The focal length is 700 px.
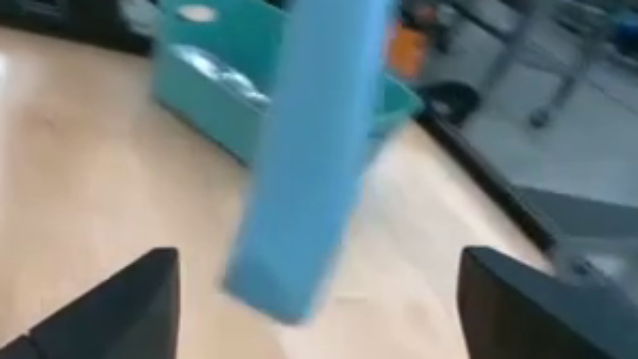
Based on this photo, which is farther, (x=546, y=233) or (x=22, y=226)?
(x=546, y=233)

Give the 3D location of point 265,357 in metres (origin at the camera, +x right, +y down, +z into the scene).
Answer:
(-0.029, 0.092, 0.363)

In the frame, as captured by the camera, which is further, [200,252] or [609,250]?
[609,250]

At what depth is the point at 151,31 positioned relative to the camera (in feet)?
2.008

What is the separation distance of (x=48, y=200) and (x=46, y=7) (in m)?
0.259

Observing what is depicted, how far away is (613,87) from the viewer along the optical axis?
17.305ft

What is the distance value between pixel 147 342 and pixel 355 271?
391 mm

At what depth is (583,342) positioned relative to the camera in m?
0.077

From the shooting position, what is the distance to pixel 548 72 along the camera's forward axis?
4392 millimetres

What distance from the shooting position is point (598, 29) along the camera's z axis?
14.005 ft

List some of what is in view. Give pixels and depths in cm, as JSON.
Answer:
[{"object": "blue handle", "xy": [336, 20], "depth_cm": 9.8}]

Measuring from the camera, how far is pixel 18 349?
0.069 metres

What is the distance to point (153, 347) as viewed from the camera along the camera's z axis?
87mm

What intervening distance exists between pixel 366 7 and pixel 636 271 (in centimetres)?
47.9

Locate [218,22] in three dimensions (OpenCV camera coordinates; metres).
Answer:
(-0.091, -0.140, 0.613)

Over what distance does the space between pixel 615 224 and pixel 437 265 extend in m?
3.111

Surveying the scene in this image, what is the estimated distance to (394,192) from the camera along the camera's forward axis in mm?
601

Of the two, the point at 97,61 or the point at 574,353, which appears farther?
the point at 97,61
